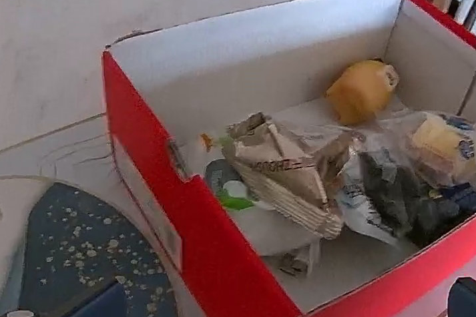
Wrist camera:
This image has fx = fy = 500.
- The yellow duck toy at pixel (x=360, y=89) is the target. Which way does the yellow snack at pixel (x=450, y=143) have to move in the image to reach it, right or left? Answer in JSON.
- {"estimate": "left"}
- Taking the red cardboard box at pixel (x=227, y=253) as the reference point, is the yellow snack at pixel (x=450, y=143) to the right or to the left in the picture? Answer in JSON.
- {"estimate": "right"}
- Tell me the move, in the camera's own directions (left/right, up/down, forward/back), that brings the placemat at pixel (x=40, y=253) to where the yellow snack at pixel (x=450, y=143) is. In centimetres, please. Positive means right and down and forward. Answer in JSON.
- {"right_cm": 28.9, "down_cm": -7.6, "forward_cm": 5.0}
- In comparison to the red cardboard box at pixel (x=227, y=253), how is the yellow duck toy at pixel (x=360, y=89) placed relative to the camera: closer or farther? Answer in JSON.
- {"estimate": "farther"}
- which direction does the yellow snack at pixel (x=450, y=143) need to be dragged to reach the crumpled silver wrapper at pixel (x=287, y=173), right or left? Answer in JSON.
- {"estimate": "left"}
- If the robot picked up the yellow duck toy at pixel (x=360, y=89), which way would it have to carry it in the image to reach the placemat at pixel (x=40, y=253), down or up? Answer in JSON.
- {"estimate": "down"}
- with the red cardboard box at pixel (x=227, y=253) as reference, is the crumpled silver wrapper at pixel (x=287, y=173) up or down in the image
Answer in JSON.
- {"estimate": "up"}
